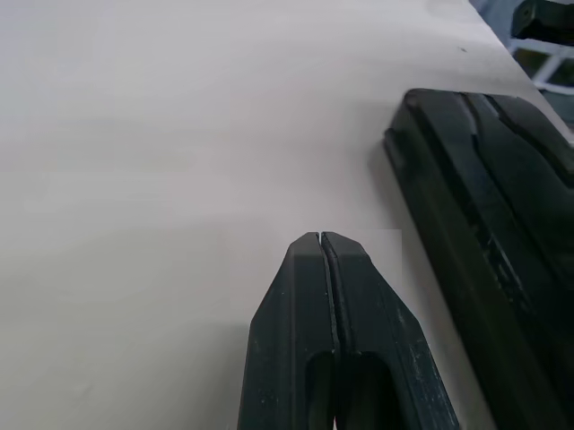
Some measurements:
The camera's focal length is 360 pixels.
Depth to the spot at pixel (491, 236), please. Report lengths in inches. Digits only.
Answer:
4.5
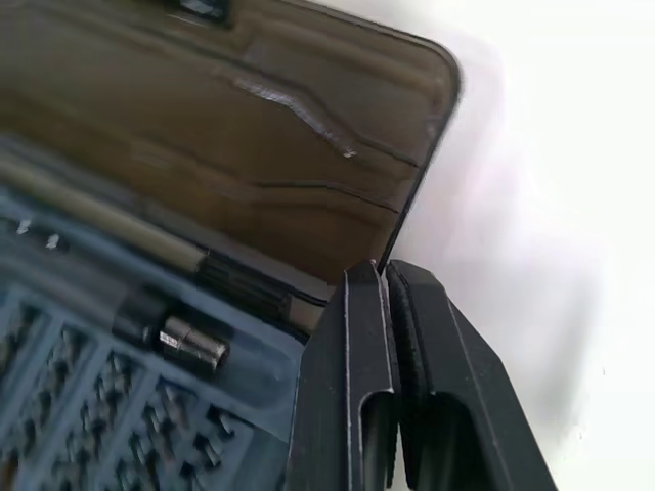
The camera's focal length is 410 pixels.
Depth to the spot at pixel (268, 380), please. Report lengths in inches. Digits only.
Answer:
4.2
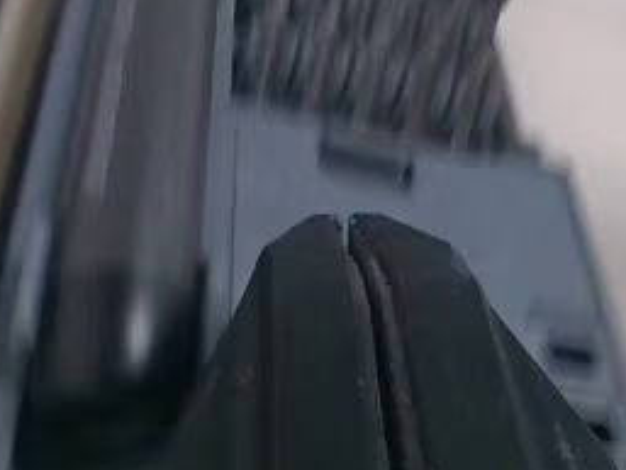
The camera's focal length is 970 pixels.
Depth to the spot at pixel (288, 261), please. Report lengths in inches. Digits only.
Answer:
3.3
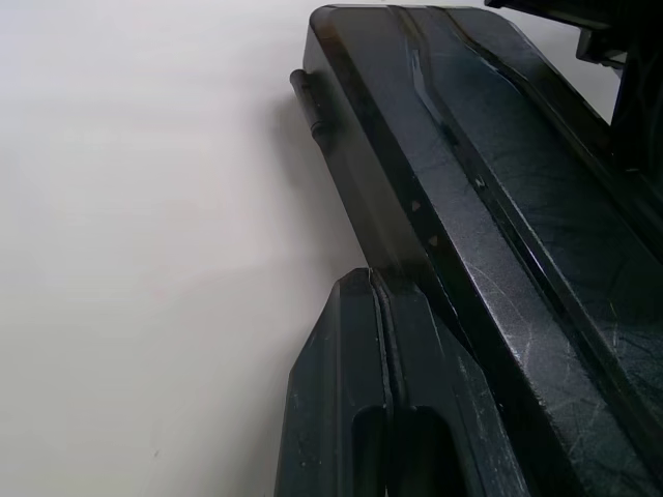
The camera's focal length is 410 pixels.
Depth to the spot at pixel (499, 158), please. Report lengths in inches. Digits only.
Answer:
3.8
